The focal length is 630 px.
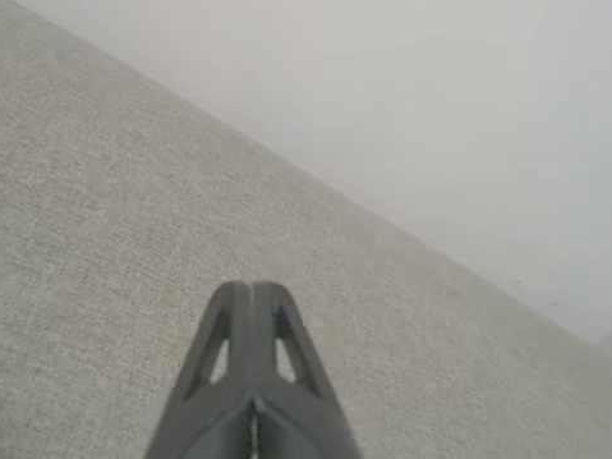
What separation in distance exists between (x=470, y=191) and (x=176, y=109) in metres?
0.421

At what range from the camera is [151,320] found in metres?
0.260

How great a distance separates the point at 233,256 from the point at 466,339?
0.183 metres

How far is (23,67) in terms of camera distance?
0.355 m

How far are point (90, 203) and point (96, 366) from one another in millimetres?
93

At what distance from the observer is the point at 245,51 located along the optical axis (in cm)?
64.7

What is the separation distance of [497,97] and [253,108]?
0.262 m

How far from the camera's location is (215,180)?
0.382 metres

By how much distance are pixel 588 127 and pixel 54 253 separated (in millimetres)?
632

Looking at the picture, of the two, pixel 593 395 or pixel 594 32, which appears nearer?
pixel 593 395

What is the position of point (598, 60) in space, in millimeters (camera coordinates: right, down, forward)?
(306, -177, 672)

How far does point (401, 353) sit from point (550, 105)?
1.478ft

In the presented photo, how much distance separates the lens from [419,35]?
2.128ft

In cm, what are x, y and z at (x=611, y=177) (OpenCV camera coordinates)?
(35.6, -6.1, 74.9)

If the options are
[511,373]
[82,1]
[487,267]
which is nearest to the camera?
[511,373]

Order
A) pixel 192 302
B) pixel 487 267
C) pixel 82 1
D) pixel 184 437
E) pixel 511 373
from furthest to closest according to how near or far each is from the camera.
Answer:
pixel 487 267 > pixel 82 1 > pixel 511 373 > pixel 192 302 > pixel 184 437

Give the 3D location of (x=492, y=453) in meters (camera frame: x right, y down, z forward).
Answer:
(0.101, 0.120, 0.339)

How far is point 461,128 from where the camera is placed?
707 mm

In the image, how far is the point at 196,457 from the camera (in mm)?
70

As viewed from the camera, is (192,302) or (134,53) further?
(134,53)

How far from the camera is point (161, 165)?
0.354 metres

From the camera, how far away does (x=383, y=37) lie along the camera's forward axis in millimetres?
648

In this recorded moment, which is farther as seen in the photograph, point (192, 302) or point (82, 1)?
point (82, 1)
